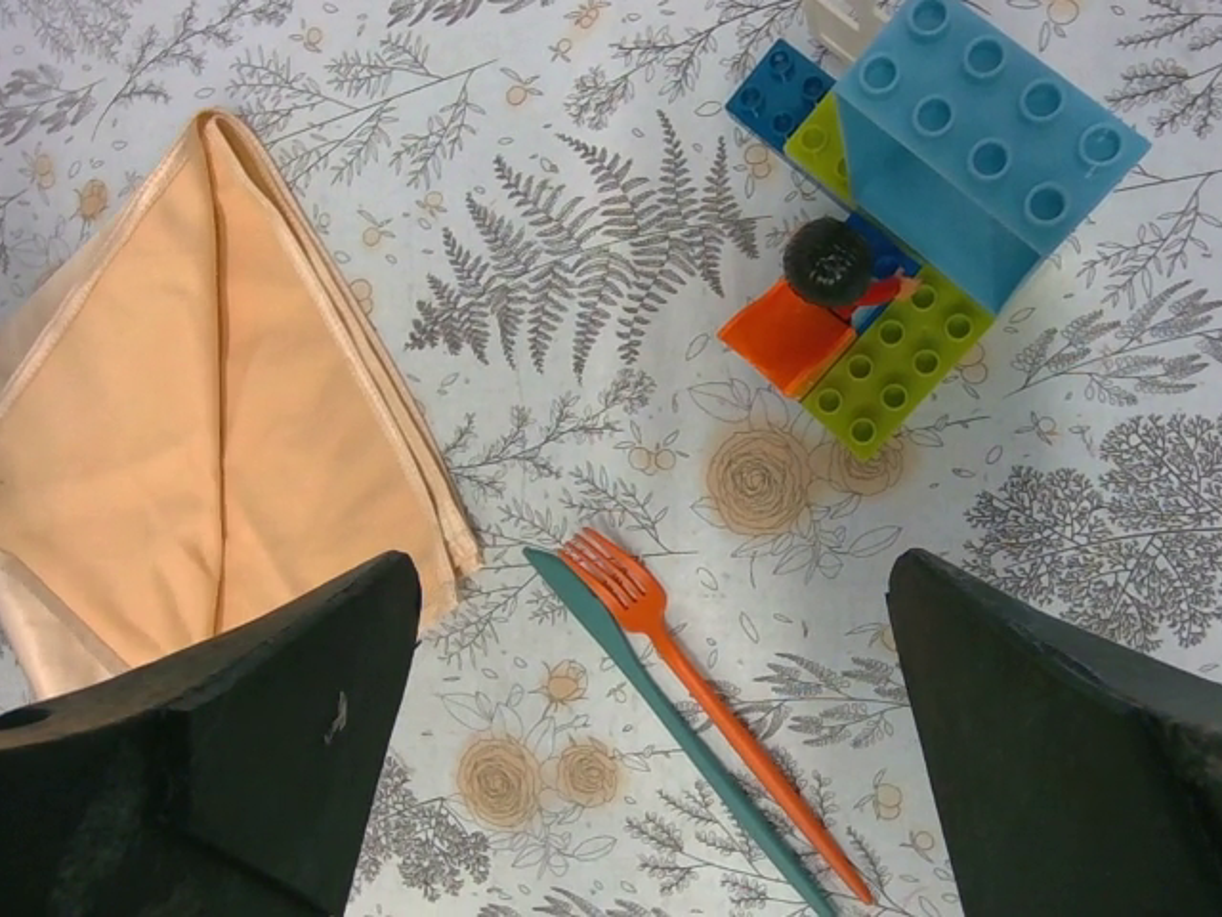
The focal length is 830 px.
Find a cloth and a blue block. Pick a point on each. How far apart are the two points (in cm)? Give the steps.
Cloth: at (186, 459), depth ≈ 39.4 cm
Blue block: at (990, 153), depth ≈ 18.3 cm
Offset in the image plane ≈ 30.7 cm
Depth offset = 39.4 - 18.3 = 21.1 cm
Straight-line distance = √(offset in the image plane² + depth offset²) = √(30.7² + 21.1²) = 37.3 cm
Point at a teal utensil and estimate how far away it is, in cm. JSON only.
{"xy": [550, 568], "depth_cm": 34.2}
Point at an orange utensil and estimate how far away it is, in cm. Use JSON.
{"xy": [606, 568], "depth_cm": 33.5}
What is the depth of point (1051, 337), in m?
0.288
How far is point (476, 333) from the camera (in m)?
0.350
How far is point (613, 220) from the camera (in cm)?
33.2
